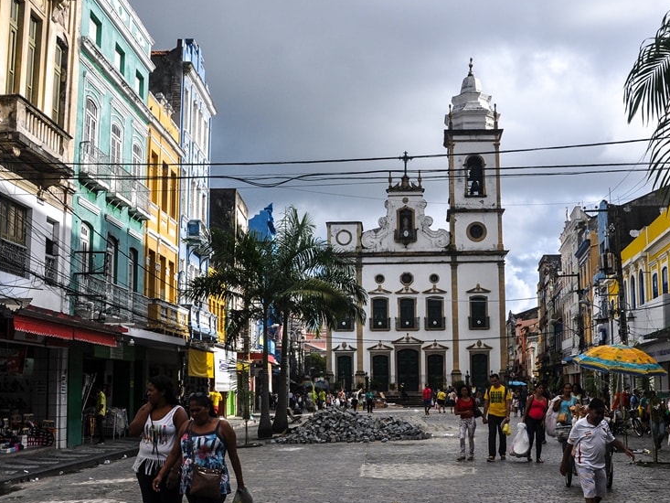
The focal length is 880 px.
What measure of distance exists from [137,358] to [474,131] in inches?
1618

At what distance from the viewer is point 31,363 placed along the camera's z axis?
66.2 ft

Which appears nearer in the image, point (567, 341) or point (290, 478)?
point (290, 478)

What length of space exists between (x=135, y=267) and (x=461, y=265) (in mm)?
40010

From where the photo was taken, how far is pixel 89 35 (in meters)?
23.6

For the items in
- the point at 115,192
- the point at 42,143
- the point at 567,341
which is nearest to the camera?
the point at 42,143

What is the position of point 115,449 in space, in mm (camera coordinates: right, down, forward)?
(-5021, 4546, 20518)

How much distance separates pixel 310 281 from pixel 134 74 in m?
8.32

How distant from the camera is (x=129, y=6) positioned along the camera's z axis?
1067 inches

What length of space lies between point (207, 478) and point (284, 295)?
19863mm

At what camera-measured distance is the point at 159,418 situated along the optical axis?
7.18 m

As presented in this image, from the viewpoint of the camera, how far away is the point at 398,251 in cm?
6553

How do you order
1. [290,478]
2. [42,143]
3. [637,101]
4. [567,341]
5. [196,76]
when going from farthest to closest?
[567,341] > [196,76] > [42,143] > [290,478] > [637,101]

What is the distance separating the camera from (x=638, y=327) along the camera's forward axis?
38402 millimetres

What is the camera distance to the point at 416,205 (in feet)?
216

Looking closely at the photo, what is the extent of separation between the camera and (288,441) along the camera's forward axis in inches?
943

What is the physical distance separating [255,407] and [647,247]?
69.7 feet

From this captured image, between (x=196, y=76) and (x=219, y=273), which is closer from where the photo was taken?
(x=219, y=273)

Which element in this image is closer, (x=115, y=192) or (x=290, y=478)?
(x=290, y=478)

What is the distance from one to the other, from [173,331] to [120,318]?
707cm

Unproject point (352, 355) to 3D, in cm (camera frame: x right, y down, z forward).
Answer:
(128, 755, 6411)

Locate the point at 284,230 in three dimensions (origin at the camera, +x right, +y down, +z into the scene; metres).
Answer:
(-1.57, -0.64, 27.87)

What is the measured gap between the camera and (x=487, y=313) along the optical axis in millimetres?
63594
